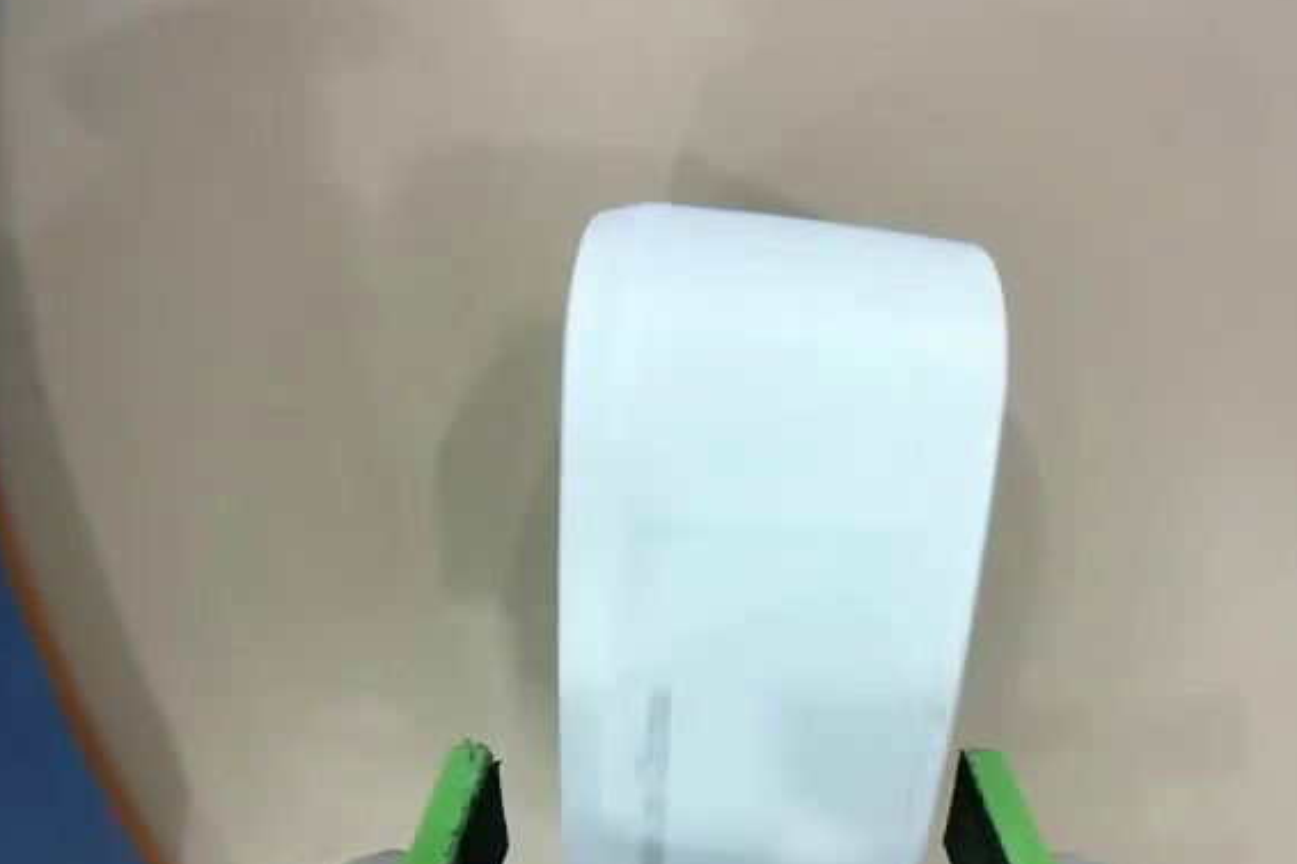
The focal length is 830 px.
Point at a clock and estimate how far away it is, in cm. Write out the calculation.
Position in the image: (766, 608)
Edges: (558, 629), (968, 642)
Span in pixels = sqrt((968 - 558)^2 + (642 - 629)^2) = 410 px
True span: about 4.4 cm
Distance = focal length * true span / span in pixels = 830 * 4.4 / 410 = 8.9 cm
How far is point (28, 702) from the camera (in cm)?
16.4
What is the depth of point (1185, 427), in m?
0.148
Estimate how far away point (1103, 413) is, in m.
0.148
